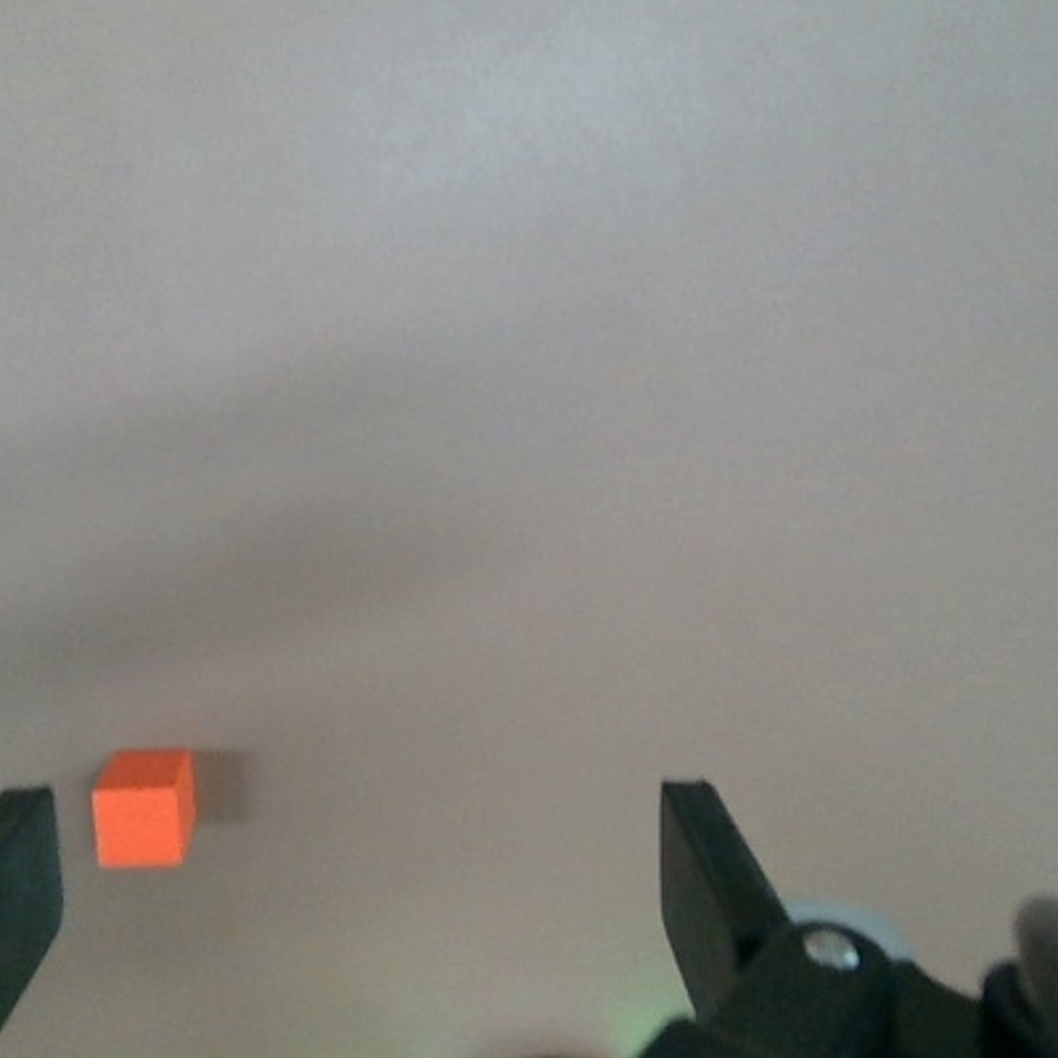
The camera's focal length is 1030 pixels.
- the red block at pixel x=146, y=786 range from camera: 60.7 centimeters
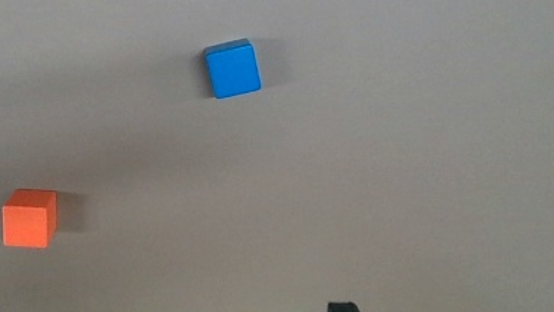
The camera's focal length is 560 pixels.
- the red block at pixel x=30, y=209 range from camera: 61.6 centimeters
